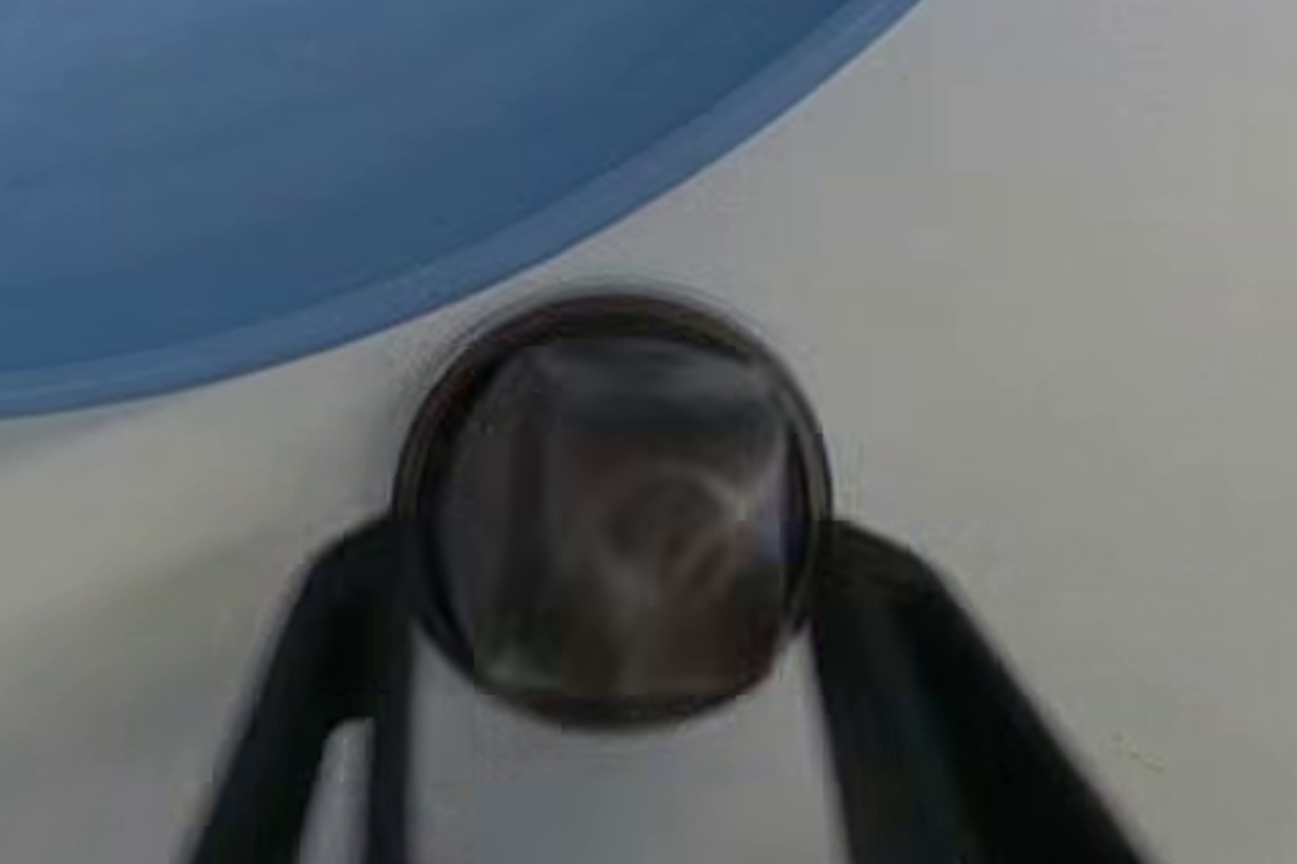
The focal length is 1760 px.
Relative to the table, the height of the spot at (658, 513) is 0.03 metres.
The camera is 0.15 metres above the table.
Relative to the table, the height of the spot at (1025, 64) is 0.00 metres.
